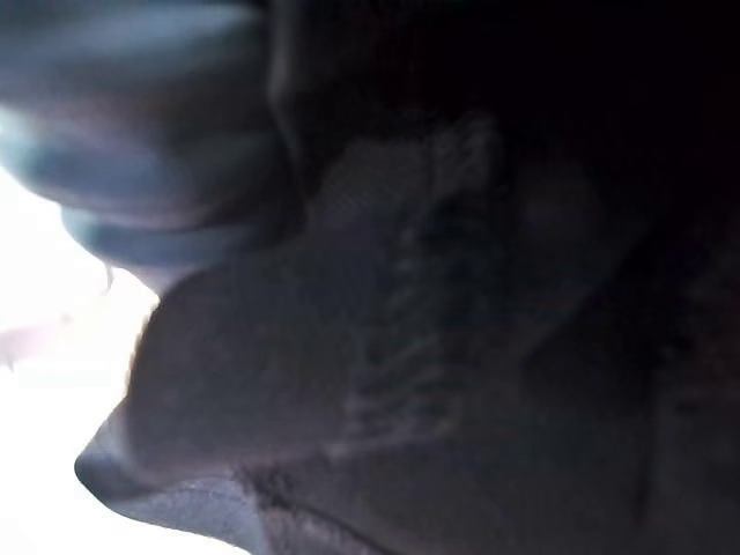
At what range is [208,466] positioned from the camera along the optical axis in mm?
66

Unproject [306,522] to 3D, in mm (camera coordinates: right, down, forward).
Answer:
(-8, 39, 63)

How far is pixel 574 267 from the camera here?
6.1 cm

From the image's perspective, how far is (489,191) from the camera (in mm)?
62

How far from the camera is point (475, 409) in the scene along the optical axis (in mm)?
56

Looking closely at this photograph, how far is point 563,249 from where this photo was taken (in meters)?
0.063

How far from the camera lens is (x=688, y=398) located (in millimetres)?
48

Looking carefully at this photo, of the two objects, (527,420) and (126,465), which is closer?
(527,420)

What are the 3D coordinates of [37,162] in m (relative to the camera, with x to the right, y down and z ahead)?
(-0.059, -0.025, 0.068)

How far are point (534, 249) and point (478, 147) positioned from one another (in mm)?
20

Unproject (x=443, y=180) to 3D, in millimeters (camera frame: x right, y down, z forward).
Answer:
(15, -19, 62)

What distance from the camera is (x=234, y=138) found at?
65 millimetres

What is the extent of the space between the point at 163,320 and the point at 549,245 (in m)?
0.070

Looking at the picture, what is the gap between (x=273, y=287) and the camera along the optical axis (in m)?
0.064

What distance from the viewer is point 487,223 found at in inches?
2.43

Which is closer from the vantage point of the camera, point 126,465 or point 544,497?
point 544,497

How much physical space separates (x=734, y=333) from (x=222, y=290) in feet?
0.262

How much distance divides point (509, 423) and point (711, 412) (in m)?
0.025

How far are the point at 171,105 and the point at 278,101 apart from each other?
0.059 ft
